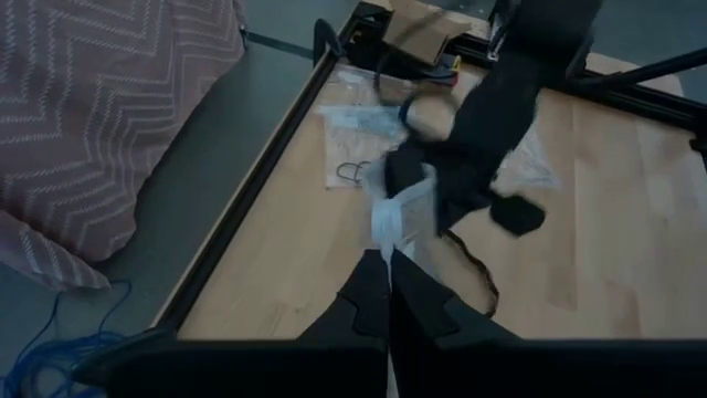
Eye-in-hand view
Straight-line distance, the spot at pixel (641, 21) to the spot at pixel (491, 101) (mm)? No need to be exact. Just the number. 3006
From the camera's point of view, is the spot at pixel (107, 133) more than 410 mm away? yes
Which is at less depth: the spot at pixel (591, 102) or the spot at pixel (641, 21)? spot at pixel (591, 102)
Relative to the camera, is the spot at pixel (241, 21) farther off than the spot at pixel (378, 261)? yes
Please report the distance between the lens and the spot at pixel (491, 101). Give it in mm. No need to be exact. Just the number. 309
